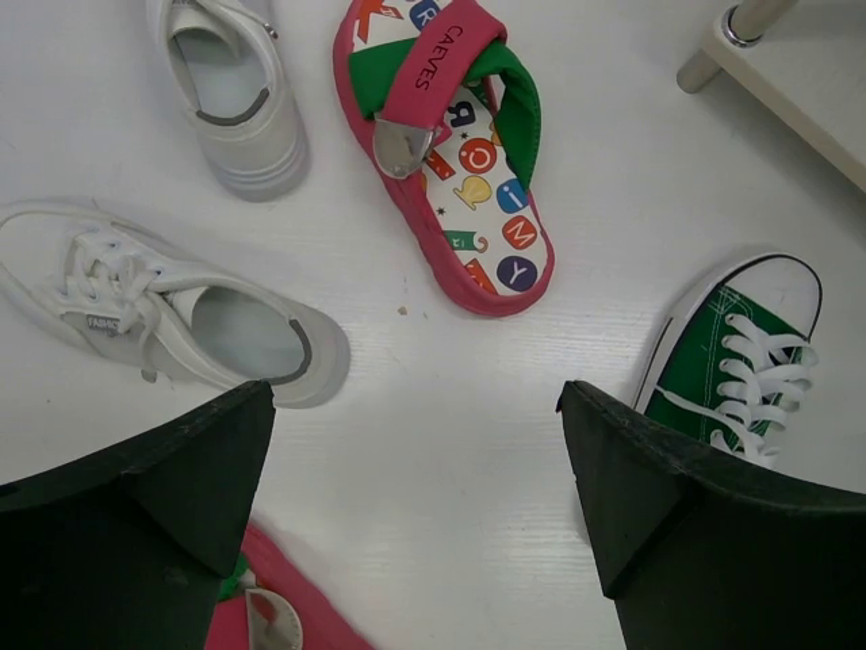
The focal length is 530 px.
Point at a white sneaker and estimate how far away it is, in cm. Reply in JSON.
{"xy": [125, 297], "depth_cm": 28.6}
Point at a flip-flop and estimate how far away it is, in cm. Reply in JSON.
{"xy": [452, 156], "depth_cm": 36.2}
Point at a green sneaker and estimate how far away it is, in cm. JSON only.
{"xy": [725, 378], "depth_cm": 34.9}
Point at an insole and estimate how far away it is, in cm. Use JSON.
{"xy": [238, 331], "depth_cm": 36.9}
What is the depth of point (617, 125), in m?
0.413
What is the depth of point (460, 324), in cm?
38.8
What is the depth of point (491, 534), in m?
0.378
